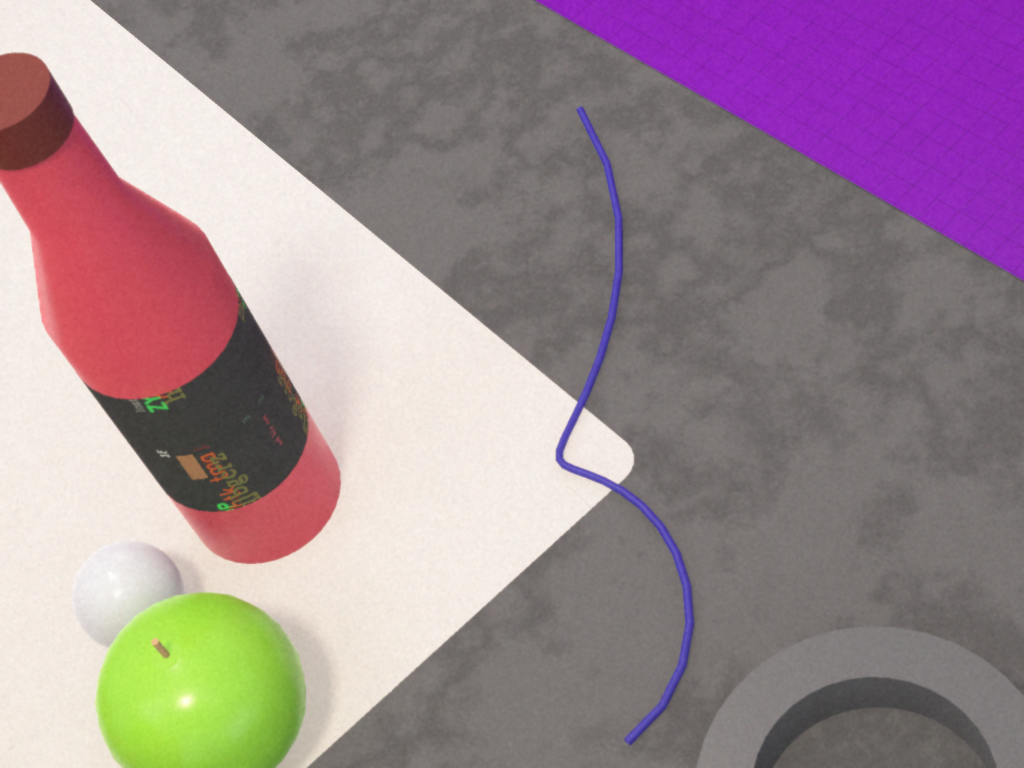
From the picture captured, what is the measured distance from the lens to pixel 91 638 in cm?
69.2

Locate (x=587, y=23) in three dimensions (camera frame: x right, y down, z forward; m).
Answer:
(0.081, -0.386, 2.053)

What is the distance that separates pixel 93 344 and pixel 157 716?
0.122 metres

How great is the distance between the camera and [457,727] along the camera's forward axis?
662mm

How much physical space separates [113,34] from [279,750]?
400mm

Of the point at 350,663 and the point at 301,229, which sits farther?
the point at 301,229

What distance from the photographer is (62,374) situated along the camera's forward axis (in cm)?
78.9

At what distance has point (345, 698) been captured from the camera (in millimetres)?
677

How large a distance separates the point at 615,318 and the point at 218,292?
0.181 meters

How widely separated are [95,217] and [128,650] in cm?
15.0

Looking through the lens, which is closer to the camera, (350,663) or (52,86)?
(52,86)

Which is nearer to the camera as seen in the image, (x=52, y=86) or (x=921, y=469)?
(x=52, y=86)

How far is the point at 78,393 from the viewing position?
0.781 meters

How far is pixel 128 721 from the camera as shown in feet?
2.047

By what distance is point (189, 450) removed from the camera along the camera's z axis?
650 mm

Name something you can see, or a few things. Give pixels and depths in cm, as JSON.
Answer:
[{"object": "bottle", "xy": [161, 335], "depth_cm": 60.3}]

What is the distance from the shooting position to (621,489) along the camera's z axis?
0.695 meters

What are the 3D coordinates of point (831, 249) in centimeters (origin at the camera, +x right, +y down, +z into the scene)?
(12.3, -5.2, 73.7)
